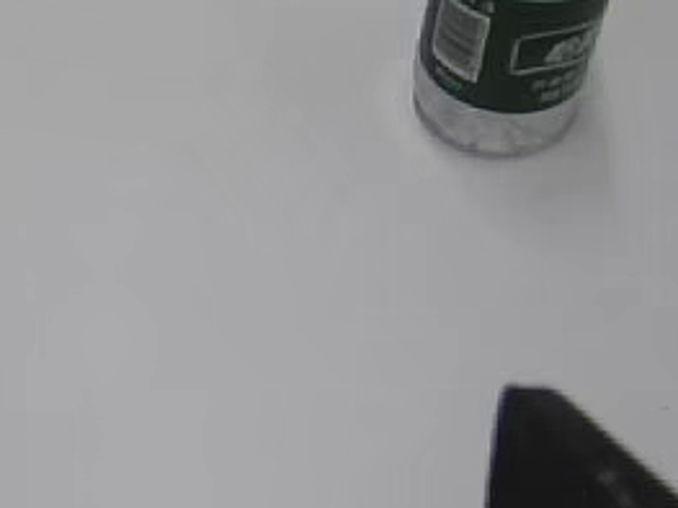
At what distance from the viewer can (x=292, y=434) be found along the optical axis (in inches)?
15.32

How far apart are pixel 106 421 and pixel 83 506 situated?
0.091ft

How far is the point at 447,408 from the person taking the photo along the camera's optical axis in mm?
398

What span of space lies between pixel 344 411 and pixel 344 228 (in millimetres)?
70

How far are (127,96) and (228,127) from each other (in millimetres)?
41

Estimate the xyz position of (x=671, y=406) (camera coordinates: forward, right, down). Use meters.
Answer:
(0.406, 0.099, 0.045)

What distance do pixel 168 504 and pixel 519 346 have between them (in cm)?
12.1

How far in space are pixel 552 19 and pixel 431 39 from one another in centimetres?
4.7

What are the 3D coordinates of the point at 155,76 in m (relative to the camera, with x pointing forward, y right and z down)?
(0.473, -0.069, -0.067)

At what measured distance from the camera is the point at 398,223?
44.0 centimetres

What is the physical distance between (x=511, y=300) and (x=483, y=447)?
0.055 meters

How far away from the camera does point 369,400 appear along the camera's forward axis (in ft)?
1.306

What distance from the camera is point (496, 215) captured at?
0.444 metres

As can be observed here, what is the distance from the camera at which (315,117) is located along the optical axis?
1.528 ft

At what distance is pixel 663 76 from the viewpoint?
48.9 centimetres

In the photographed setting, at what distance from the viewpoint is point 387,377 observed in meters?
0.404

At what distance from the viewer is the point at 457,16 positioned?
416 mm

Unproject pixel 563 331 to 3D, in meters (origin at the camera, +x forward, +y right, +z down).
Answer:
(0.419, 0.070, 0.024)
